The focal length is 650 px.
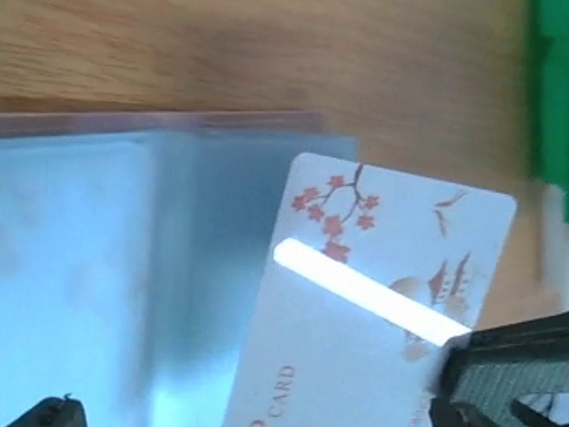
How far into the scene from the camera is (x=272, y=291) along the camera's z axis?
0.471ft

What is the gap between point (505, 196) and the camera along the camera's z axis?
146 mm

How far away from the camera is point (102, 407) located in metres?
0.150

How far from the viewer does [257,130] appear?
0.186 meters

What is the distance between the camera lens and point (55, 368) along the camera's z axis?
0.135m

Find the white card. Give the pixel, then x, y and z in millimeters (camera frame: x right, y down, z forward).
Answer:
(365, 343), at (19, 30, 151)

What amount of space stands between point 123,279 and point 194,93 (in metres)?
0.052

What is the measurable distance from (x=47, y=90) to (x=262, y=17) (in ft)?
0.237

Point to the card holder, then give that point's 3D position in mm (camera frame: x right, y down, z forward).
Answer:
[9,293], at (-52, 15, 121)

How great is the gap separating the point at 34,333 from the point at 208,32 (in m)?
0.085

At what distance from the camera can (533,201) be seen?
46.8cm

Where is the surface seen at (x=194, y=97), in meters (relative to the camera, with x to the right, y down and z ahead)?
(-0.023, -0.030, 0.166)

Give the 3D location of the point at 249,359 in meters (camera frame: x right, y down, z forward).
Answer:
(-0.008, 0.033, 0.148)

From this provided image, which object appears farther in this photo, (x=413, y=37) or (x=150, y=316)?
(x=413, y=37)

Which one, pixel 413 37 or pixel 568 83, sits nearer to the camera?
pixel 413 37

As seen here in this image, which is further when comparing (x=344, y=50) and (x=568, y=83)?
(x=568, y=83)

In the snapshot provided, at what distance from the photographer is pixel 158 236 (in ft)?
0.498

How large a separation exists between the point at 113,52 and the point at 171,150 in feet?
0.084

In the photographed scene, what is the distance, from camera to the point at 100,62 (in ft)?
0.459
